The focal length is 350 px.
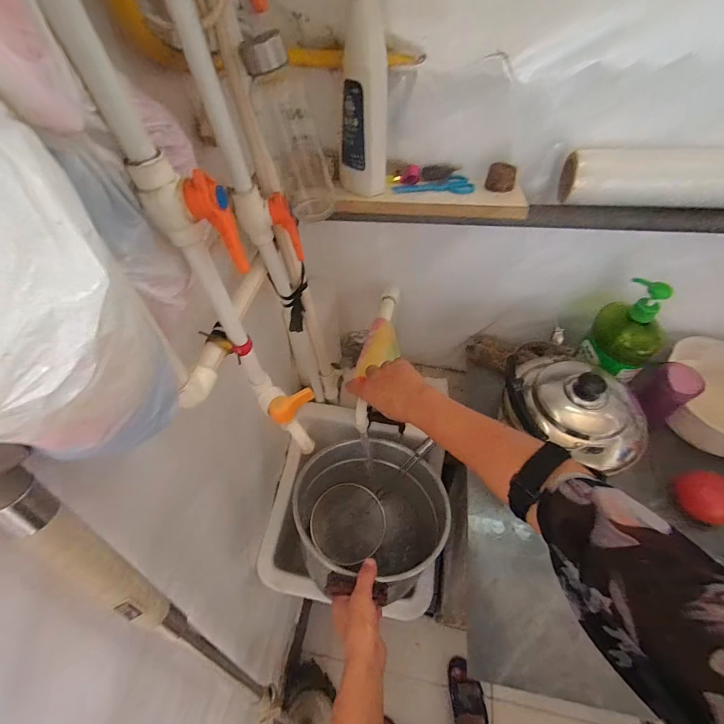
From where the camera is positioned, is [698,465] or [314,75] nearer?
[314,75]

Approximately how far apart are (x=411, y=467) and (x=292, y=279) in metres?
0.447

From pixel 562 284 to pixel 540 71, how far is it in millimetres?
397

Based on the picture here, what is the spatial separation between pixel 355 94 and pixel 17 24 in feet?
1.238

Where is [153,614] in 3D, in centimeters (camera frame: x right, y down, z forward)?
(-20.6, 24.9, 34.6)

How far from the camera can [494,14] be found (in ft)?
1.346

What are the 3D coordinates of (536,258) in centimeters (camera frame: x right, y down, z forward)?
(34.7, -20.6, 70.0)

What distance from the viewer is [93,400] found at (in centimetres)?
18.7

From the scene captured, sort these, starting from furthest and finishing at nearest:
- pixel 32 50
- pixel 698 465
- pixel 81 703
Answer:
1. pixel 698 465
2. pixel 81 703
3. pixel 32 50

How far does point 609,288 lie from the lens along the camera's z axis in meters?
0.700

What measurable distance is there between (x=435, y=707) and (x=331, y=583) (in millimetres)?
923

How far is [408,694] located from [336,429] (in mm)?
891

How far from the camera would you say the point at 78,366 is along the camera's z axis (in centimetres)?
13.9

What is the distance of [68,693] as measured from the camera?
32.3cm

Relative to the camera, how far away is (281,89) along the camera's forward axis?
34.5 centimetres

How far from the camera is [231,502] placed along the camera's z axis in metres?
0.605

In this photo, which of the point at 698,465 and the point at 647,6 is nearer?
the point at 647,6

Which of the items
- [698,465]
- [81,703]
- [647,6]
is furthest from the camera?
[698,465]

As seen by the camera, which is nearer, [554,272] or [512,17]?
[512,17]

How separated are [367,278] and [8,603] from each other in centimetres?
76.8

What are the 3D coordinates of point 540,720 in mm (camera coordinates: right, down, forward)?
(522, 1051, 1031)

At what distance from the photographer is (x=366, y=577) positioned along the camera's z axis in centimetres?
46.0

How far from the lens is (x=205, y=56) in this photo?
0.980 feet
